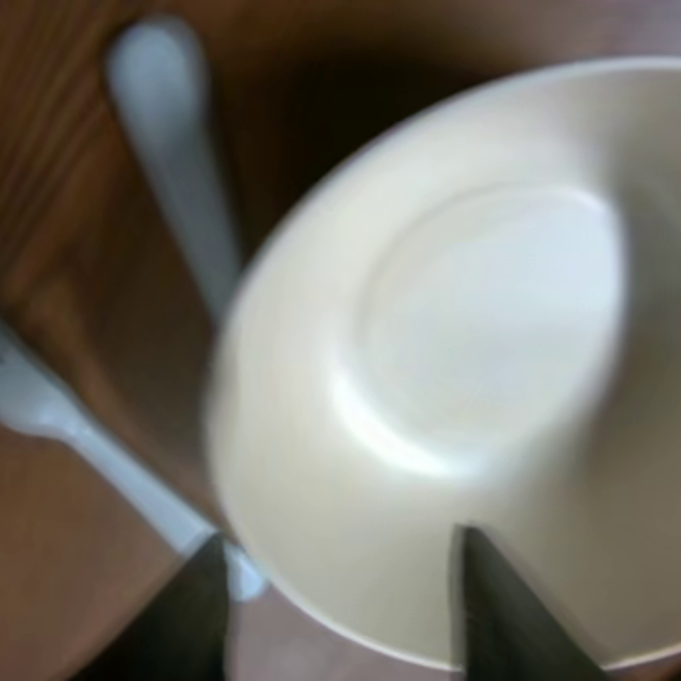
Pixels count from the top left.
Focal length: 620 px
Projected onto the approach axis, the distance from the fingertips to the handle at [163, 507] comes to 4.6 inches.
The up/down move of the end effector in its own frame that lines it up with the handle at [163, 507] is 3.4 inches down.
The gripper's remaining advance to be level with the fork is 4.2 inches.
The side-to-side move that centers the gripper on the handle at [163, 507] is 2.5 inches left.
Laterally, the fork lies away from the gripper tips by 4.1 inches left.
